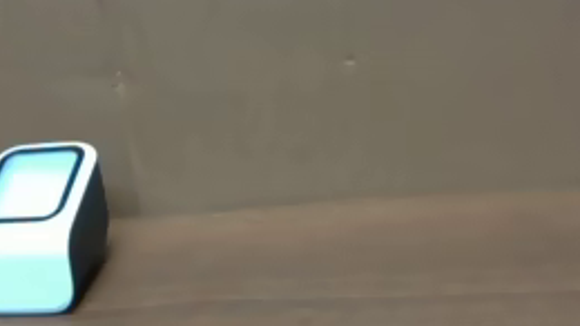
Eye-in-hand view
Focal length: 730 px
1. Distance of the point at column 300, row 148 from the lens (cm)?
62.3 cm.
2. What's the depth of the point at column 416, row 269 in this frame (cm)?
51.1 cm.
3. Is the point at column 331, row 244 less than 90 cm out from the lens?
Yes.
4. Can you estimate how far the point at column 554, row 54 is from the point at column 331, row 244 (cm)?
22.7 cm.
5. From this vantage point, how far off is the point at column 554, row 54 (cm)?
59.0 cm.
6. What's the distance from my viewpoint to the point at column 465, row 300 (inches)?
18.4 in.
